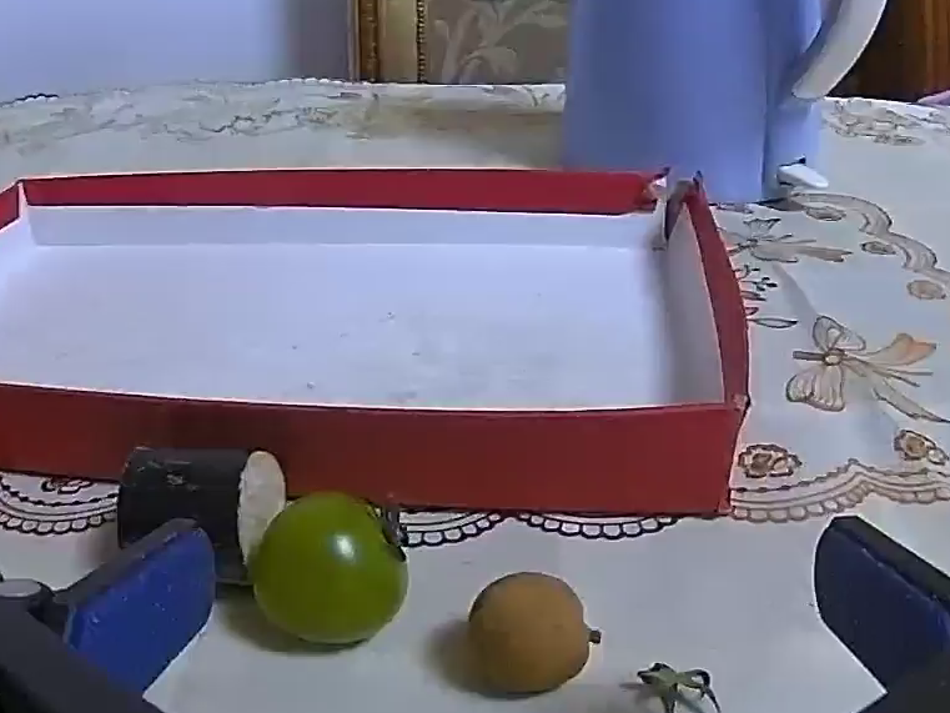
- how far is it the blue kettle at (703,39) to the small brown fruit at (529,631)
Don't use digits.
- Thirty-five centimetres.
- How far back from the lens is the red-rimmed white box at (418,337)? Don't use digits.
- Thirty-four centimetres.
- please estimate depth for the blue kettle at (703,39)
Don't use digits.
- Forty-five centimetres.
